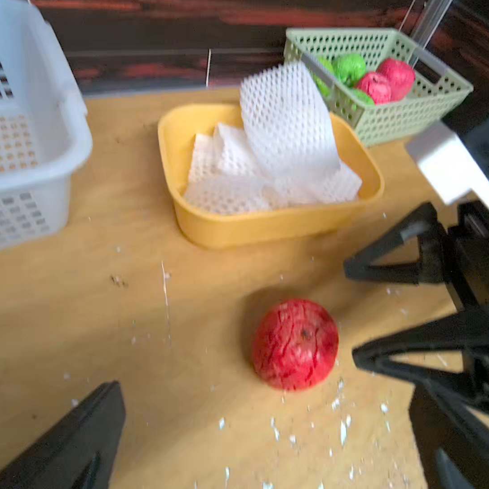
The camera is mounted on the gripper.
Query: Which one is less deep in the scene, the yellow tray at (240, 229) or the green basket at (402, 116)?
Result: the yellow tray
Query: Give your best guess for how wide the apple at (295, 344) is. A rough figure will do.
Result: 7 cm
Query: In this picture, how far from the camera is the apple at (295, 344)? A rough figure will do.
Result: 23 cm
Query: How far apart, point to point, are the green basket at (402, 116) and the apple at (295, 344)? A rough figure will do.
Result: 40 cm
